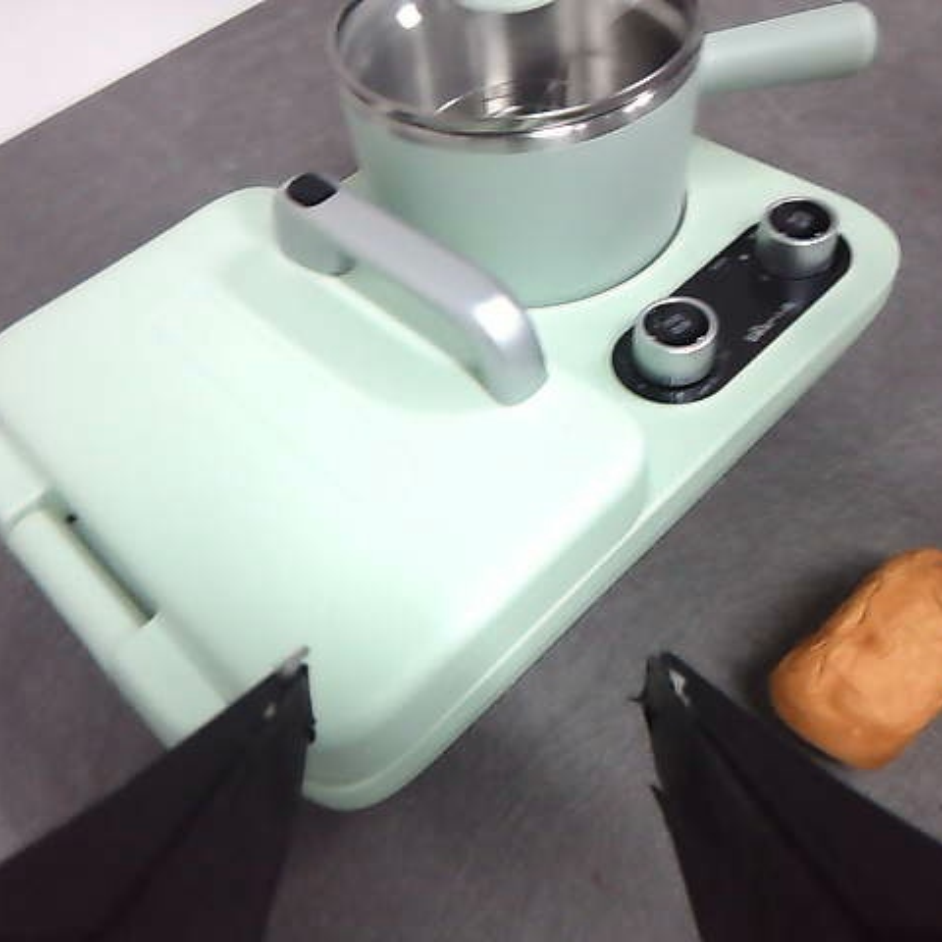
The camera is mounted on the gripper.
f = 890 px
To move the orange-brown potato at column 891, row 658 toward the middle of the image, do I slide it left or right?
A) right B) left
B
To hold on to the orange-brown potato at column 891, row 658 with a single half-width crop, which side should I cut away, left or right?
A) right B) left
B
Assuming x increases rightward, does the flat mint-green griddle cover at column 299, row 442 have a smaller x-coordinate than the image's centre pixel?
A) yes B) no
A
